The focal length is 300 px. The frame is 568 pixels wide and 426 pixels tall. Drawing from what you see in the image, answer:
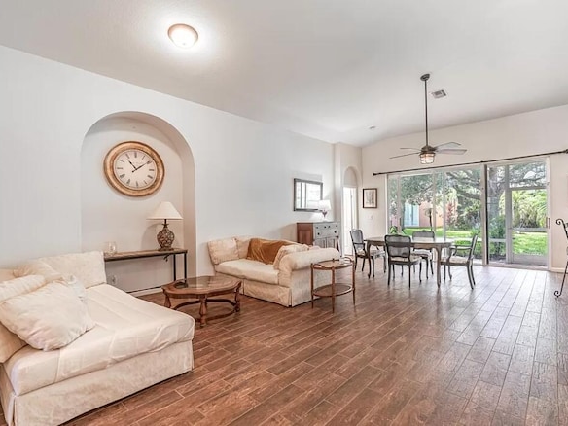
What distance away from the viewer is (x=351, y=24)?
336 cm

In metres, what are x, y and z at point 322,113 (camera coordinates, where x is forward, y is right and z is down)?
(5.91, 0.78, -1.99)

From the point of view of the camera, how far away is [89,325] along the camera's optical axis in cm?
212

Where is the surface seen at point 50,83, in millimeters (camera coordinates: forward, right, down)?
(3582, -2740, -1526)

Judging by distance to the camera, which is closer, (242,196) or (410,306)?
(410,306)

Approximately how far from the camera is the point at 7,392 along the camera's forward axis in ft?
5.99

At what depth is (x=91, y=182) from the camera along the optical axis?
425cm

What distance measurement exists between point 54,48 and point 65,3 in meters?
0.74

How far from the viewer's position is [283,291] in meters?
3.93

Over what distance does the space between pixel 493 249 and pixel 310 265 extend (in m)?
5.10

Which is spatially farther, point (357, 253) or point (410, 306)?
point (357, 253)

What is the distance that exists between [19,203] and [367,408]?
4.01m

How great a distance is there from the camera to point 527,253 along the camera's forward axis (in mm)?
6180

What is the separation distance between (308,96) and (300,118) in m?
0.89

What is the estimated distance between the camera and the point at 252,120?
5.76 meters

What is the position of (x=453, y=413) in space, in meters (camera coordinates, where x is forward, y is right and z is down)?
(1.78, 1.04, 1.22)

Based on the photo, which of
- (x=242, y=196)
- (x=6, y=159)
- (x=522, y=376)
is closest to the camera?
(x=522, y=376)

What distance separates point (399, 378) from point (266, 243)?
3146 mm

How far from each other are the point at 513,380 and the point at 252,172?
15.6 feet

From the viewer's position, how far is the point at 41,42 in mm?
3316

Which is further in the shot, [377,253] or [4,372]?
[377,253]

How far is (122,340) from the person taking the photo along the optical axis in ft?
6.64

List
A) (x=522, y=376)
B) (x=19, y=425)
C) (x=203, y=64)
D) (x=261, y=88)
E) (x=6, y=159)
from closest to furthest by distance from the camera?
(x=19, y=425), (x=522, y=376), (x=6, y=159), (x=203, y=64), (x=261, y=88)
